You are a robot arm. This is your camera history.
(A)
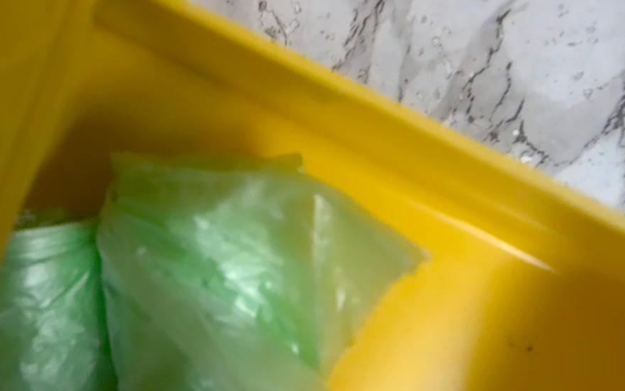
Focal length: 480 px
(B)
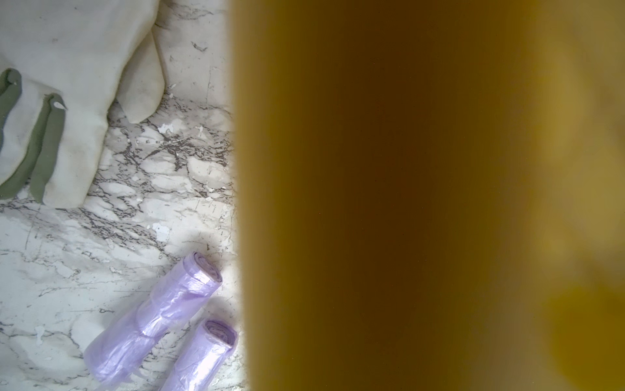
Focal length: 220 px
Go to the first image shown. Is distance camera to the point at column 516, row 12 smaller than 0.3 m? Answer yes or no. yes
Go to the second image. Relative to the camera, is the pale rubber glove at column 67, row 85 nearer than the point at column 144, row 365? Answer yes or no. yes
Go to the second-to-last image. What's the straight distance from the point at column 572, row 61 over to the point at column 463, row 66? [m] 0.035
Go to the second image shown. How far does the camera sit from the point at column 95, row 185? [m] 0.190
